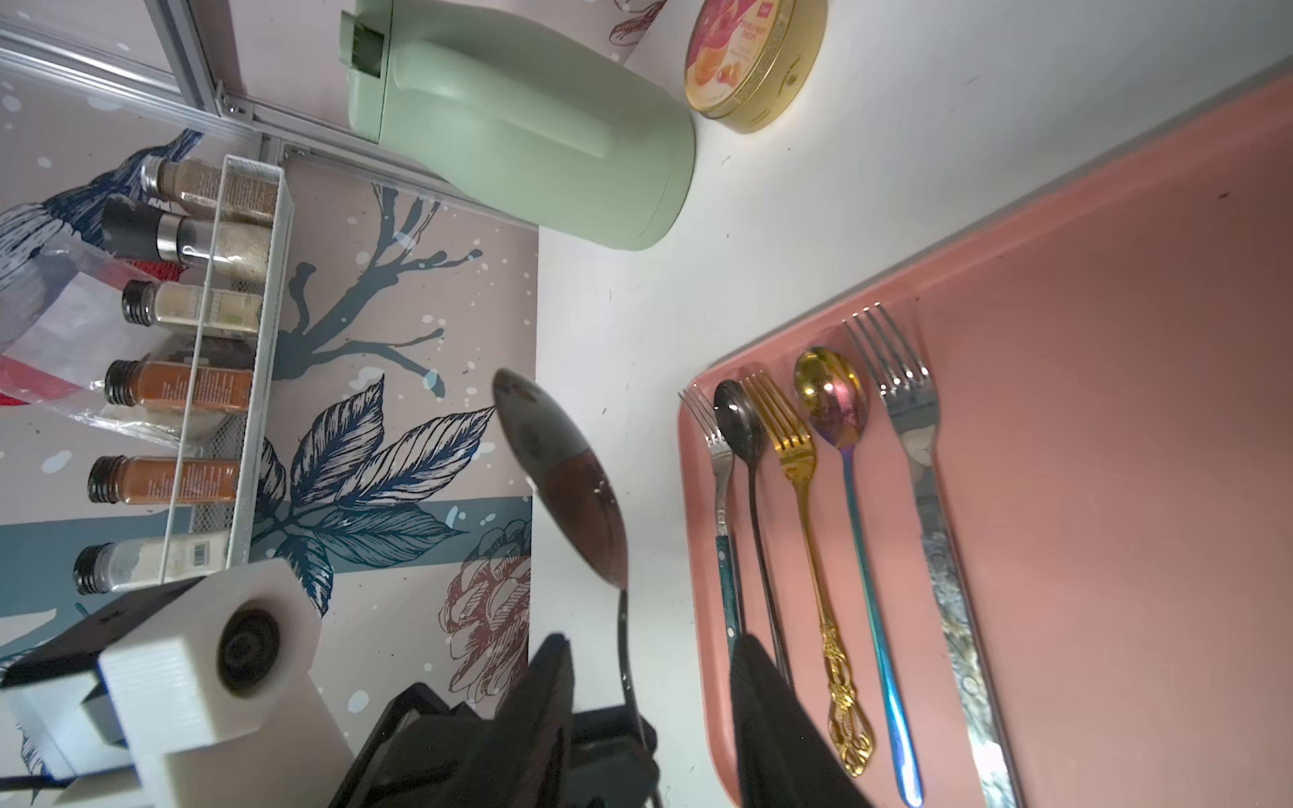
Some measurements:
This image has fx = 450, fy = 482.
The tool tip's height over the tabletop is 17.8 cm.
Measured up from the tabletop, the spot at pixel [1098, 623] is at 0.0 cm.
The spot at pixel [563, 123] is 13.2 cm above the tabletop.
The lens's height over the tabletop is 23.6 cm.
